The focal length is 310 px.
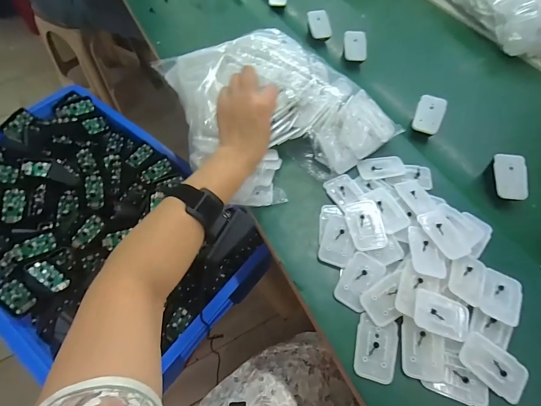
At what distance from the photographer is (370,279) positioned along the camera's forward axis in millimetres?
389

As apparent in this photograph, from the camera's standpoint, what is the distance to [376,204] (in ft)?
1.426

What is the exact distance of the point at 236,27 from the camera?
2.324 ft

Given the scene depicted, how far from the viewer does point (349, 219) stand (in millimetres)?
423

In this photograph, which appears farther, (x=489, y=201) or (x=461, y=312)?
(x=489, y=201)

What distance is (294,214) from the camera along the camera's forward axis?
449 millimetres

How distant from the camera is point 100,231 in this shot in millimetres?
545

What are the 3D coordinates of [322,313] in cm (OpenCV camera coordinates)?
(6.4, 13.7, 38.3)

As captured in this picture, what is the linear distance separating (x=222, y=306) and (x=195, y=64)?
0.394 metres

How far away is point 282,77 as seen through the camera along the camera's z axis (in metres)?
0.496

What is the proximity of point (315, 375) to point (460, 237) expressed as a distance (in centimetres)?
28.2

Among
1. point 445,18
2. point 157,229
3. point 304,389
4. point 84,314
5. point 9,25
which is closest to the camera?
point 84,314

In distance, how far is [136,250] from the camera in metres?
0.307

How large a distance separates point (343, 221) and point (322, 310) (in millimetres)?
120

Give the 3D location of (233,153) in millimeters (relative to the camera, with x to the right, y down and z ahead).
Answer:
(-45, -60, 377)

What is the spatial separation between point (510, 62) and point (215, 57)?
0.657 meters

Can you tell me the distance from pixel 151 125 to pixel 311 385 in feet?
3.210

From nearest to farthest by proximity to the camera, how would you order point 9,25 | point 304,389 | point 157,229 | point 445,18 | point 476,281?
point 157,229, point 476,281, point 304,389, point 445,18, point 9,25

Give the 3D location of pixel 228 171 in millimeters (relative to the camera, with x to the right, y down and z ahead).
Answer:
(-50, -38, 373)

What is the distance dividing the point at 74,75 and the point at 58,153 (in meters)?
1.013

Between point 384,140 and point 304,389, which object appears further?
point 384,140

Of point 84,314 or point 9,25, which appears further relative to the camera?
point 9,25

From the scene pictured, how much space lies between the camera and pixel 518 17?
597 mm
